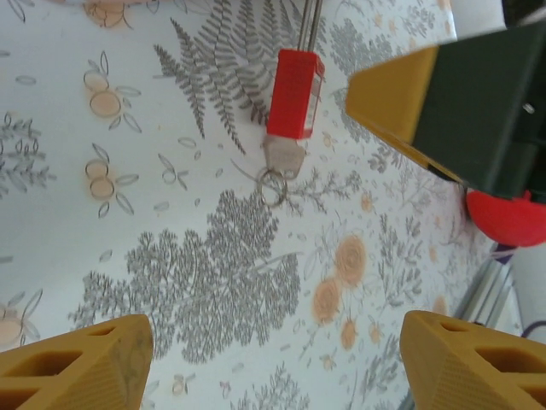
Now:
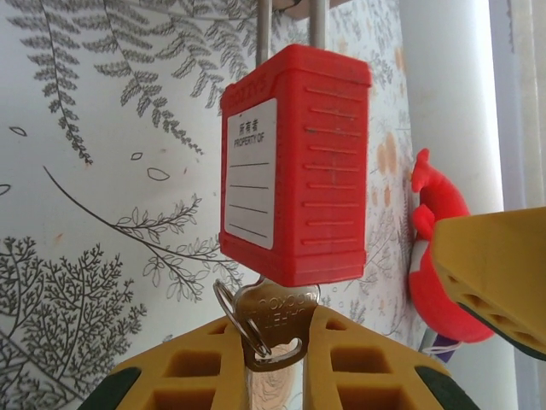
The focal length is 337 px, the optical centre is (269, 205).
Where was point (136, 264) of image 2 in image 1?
[271, 198]
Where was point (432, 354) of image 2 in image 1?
[493, 259]
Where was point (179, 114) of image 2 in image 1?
hidden
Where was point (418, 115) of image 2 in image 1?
hidden
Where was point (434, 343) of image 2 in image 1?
[494, 251]
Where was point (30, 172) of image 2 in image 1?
[227, 162]
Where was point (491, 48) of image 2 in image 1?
out of view
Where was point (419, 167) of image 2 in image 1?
hidden
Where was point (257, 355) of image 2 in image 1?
moved
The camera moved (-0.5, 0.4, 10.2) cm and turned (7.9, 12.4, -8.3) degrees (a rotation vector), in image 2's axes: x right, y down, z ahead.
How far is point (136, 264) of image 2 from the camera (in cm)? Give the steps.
In image 1: (271, 198)
Lens distortion: small
Without the rotation = (271, 198) rotated by (-7.9, -12.4, 8.3) degrees = (194, 240)
Shift in x = 194 - 136 = 58 px
Pixels from centre = 194 - 269 = -75 px
Depth = (focal length * move right - pixels from centre * move ahead) / shift = (337 * (-0.5) - (-75) * 10.2) / 58 = (-168.5 - (-765)) / 58 = 596.5 / 58 = 10.3 cm
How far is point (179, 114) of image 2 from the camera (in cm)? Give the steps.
In image 1: hidden, so can't triangulate
Depth by eye ~ 11.9 cm
